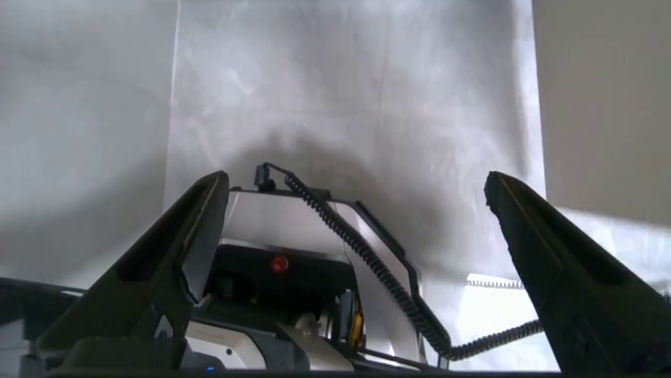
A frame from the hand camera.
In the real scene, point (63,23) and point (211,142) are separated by 368 mm, point to point.
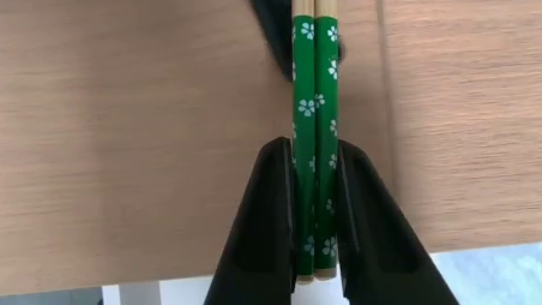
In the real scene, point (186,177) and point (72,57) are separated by 62 mm, point to point.
